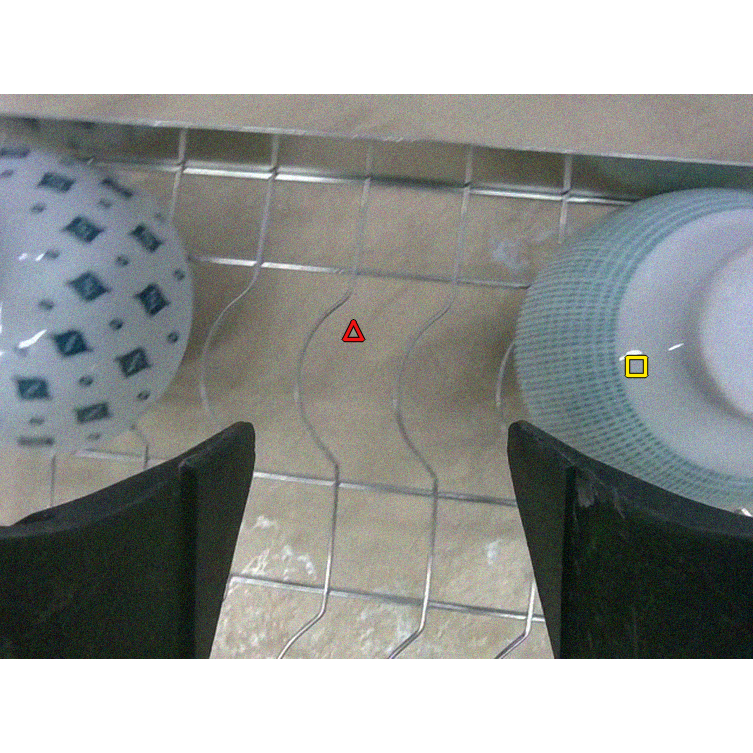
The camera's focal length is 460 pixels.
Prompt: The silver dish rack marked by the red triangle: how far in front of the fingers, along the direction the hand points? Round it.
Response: 8 centimeters.

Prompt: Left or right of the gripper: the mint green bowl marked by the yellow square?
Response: Right.

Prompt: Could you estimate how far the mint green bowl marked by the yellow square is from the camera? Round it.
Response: 13 centimeters.

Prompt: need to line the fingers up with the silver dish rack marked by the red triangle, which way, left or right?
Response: Left.

